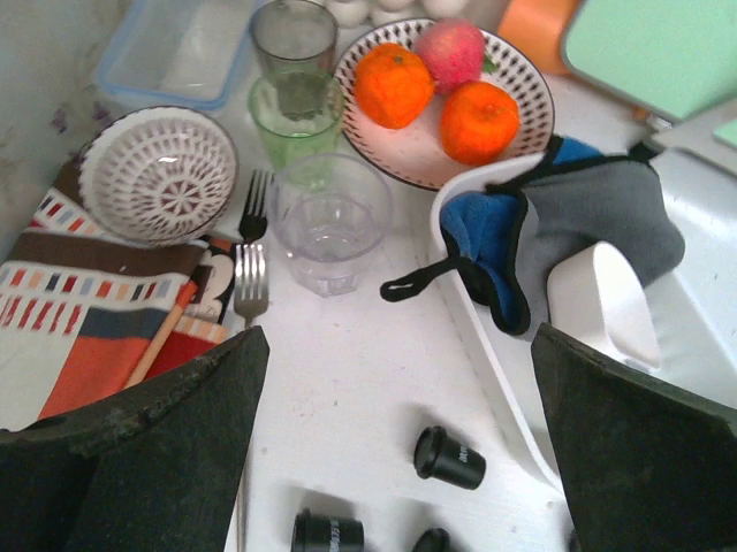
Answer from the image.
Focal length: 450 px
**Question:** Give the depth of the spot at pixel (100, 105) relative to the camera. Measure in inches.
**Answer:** Estimated at 17.1in.

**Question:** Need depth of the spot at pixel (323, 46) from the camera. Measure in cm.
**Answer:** 37.2cm or so.

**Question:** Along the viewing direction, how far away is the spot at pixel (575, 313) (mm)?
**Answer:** Somewhere near 297mm.

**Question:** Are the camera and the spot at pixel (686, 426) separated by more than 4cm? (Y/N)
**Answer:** Y.

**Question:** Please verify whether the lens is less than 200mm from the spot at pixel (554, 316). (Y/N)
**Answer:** N.

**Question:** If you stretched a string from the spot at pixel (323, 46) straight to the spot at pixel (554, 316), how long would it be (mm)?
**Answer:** 282mm or so.

